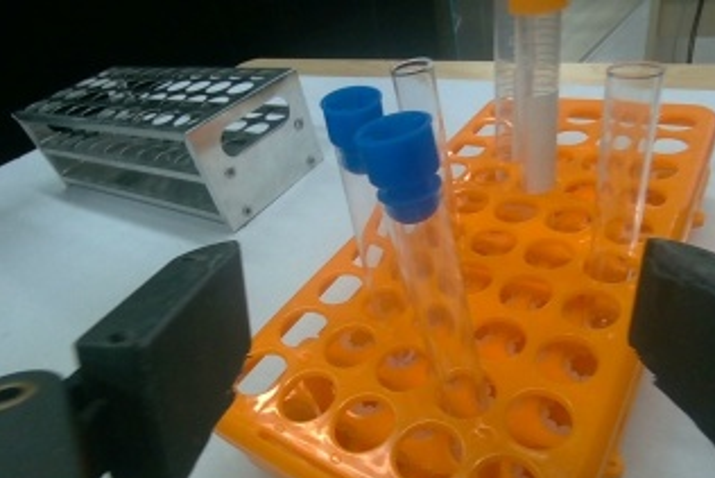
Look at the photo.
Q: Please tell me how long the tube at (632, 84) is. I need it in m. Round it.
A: I'd put the tube at (632, 84) at 0.07 m.
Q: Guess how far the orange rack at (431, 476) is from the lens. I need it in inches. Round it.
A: About 5 in.
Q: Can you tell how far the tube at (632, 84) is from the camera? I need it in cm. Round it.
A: I'd estimate 13 cm.
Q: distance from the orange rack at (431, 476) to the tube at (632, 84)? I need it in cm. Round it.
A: ~12 cm
